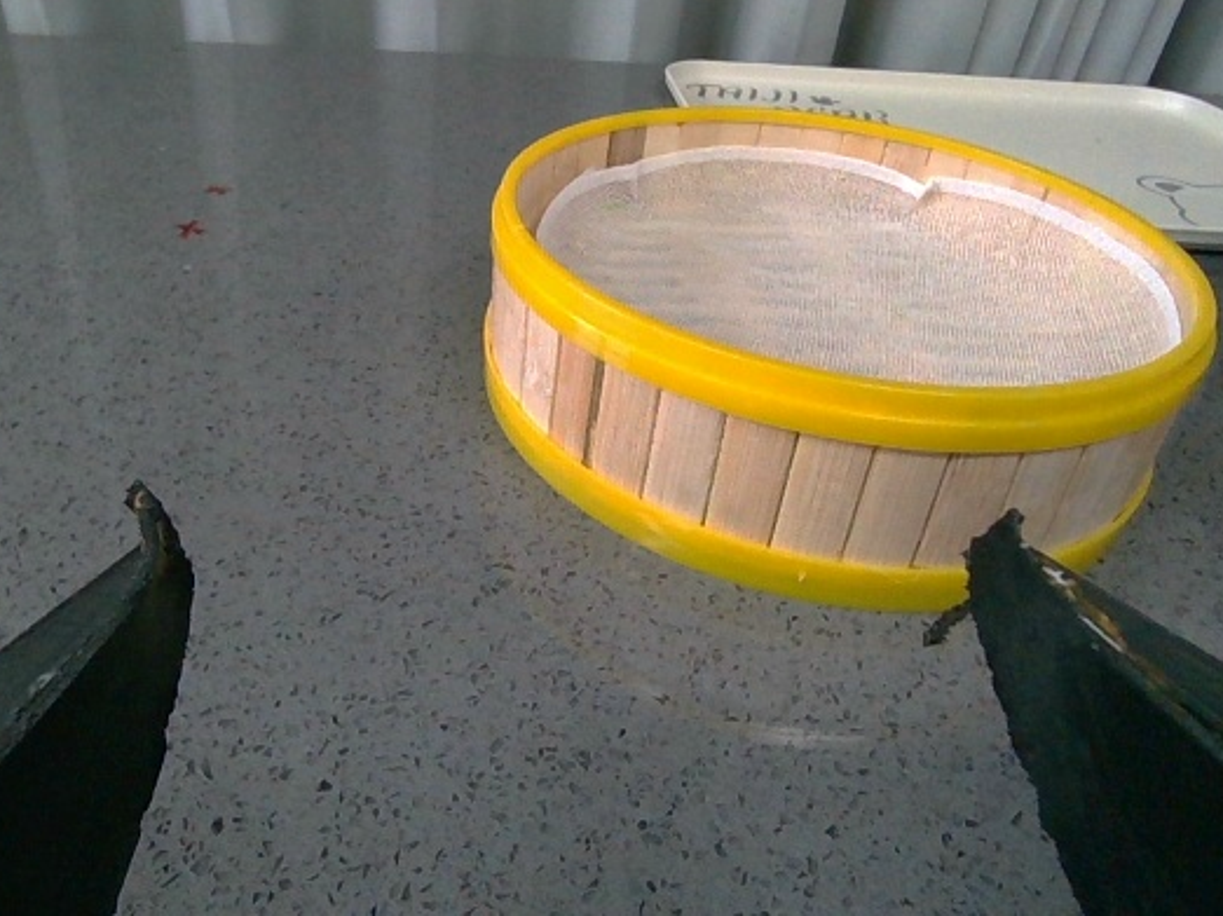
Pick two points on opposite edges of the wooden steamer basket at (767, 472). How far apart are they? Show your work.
Physical size ≈ 18.0 cm
Edges: (495, 274), (1161, 440)
Size in pixels = sqrt((1161 - 495)^2 + (440 - 274)^2) = 686 px
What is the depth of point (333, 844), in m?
0.178
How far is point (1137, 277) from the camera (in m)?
0.296
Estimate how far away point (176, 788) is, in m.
0.187
